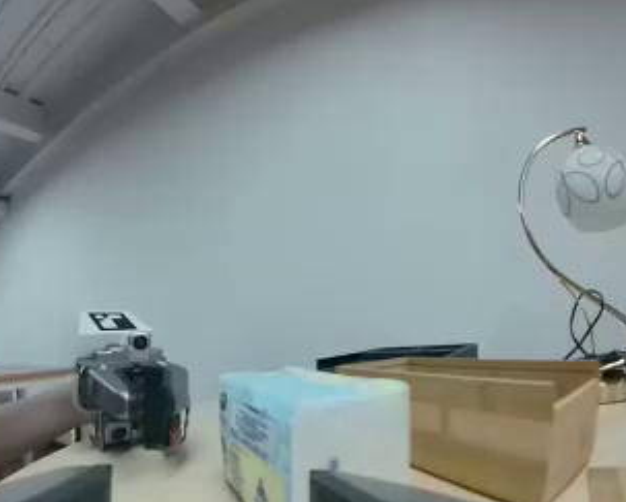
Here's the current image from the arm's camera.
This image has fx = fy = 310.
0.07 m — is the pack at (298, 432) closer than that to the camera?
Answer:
No.
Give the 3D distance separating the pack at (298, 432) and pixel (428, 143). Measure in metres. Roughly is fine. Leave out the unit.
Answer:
1.4
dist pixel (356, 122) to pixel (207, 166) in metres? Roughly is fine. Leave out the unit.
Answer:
0.7
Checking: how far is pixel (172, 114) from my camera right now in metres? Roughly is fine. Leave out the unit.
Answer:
1.7
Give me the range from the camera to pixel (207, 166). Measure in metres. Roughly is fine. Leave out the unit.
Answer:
1.6
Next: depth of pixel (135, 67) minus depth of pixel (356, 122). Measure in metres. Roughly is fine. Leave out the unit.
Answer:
0.4
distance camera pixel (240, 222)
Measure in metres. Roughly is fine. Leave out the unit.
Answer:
1.4
